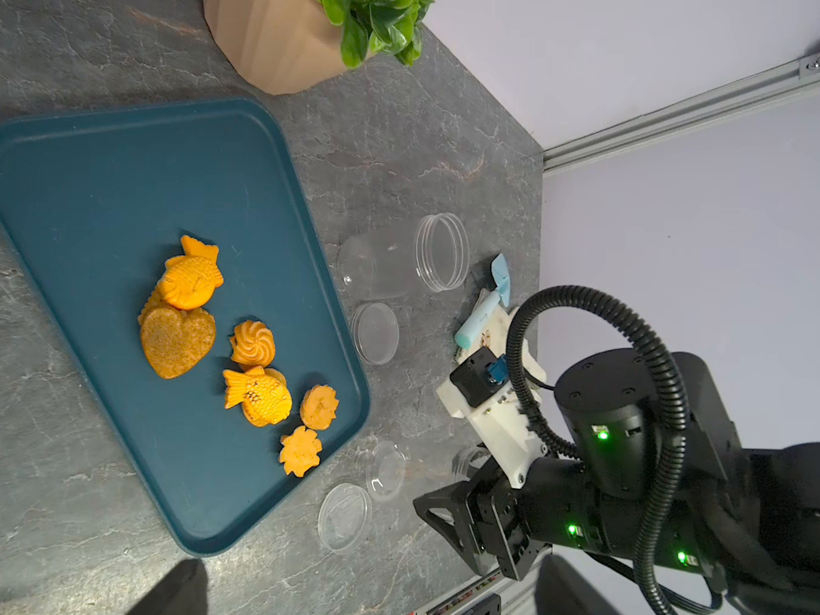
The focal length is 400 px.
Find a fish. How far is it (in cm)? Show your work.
Pixel: (256, 389)
Opposite edges: (225, 398), (290, 395)
Apparent size = √((290 − 225)² + (398 − 395)²) = 65 px
Real size ≈ 5.2 cm
Distance from the camera = focal length × real size ÷ apparent size = 400 × 5.2 ÷ 65 = 32.0 cm
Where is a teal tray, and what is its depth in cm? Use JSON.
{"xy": [96, 185], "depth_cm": 26.7}
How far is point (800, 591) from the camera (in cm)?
16.2
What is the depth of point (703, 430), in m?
0.177
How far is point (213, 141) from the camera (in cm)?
32.0
